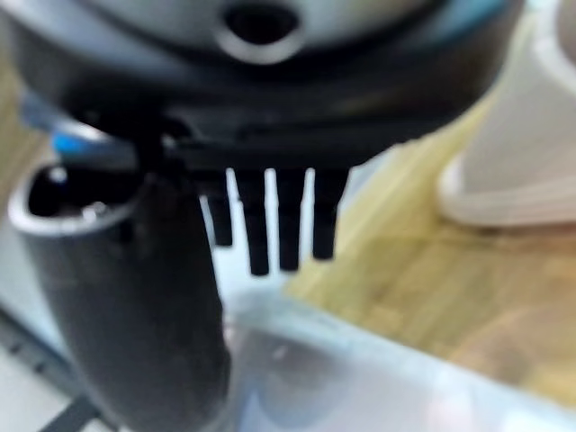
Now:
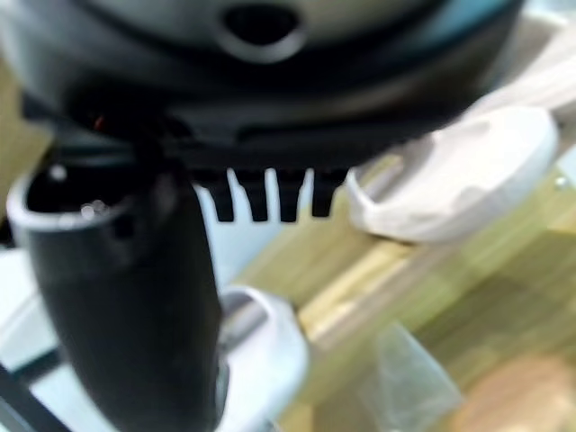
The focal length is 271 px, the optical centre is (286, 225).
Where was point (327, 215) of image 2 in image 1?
moved
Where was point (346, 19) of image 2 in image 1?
moved
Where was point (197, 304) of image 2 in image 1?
on the gripper
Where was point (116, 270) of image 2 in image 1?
on the gripper
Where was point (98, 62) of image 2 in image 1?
on the gripper
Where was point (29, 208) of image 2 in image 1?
on the gripper
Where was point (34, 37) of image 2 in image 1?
on the gripper
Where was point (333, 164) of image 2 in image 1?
on the gripper
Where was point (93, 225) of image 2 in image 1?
on the gripper
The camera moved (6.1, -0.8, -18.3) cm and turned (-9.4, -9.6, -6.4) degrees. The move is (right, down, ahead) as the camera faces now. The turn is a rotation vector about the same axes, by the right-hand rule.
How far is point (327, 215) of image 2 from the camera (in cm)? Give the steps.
Same point in image 1: it moved, so can't triangulate
Estimated depth: about 13.9 cm
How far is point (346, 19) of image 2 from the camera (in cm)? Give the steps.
Same point in image 1: it moved, so can't triangulate
Estimated depth: about 3.8 cm
